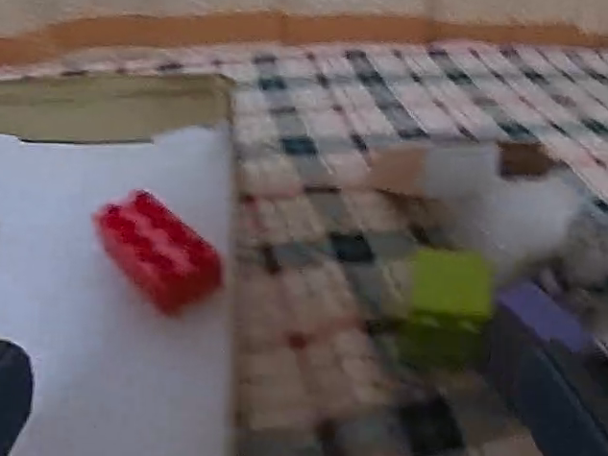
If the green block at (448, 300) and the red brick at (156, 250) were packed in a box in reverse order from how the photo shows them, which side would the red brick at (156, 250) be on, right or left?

Right.

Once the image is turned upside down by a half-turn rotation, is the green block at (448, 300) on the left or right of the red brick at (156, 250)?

Left.

